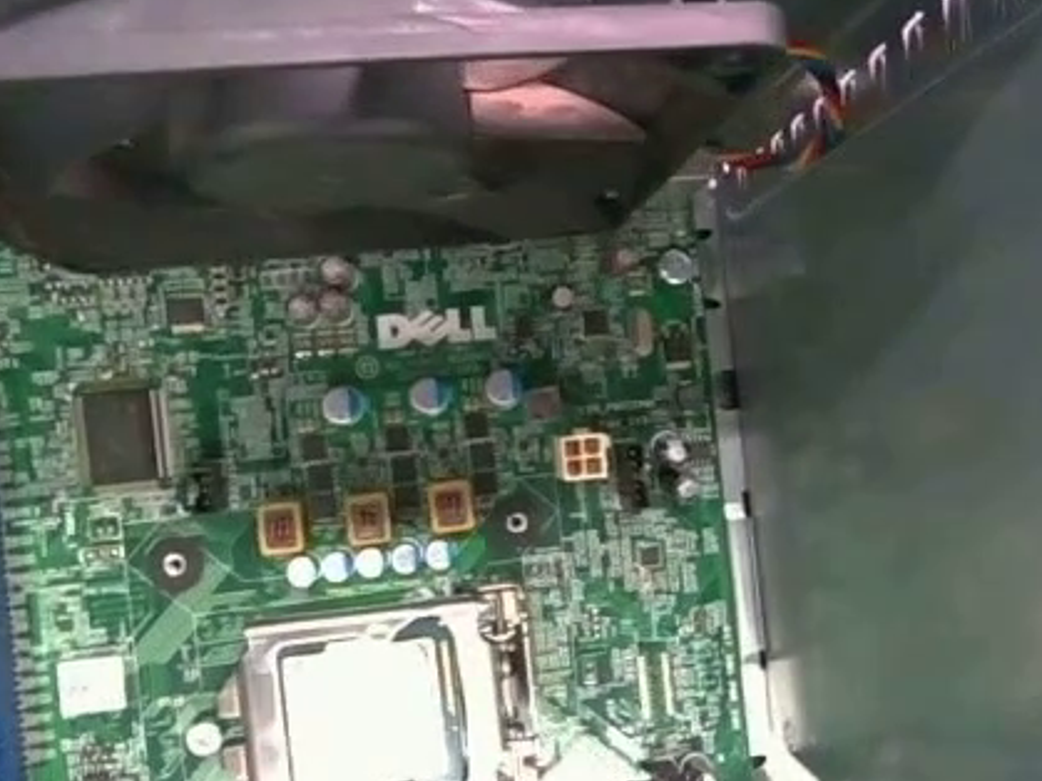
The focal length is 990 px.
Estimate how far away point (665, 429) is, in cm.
23.5
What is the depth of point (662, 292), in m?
0.236
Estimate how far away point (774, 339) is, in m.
0.217
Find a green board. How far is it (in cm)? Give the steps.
Position in the image: (172, 404)
Edges: (13, 613), (728, 566)
Size in pixels = √((728 − 13)² + (613 − 566)²) = 717 px
Actual size ≈ 15.9 cm
Depth = focal length × actual size ÷ size in pixels = 990 × 15.9 ÷ 717 = 22.0 cm
